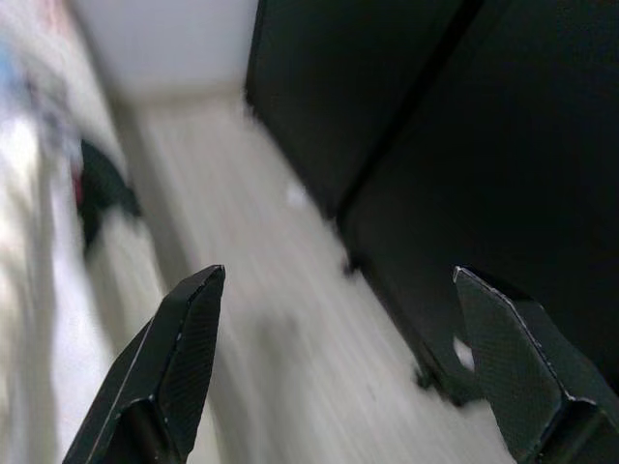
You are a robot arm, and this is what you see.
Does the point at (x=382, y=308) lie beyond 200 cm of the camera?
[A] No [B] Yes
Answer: A
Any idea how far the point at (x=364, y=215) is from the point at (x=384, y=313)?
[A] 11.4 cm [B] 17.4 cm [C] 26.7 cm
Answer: C
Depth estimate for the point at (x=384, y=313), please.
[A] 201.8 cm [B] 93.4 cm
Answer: B
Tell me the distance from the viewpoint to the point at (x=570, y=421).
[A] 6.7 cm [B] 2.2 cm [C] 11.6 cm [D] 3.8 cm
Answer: A
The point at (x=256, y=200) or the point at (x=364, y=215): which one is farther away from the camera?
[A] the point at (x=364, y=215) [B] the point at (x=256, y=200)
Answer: B
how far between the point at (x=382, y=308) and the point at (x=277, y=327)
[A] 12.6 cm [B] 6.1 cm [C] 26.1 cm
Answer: C
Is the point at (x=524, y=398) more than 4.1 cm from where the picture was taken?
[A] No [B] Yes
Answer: B
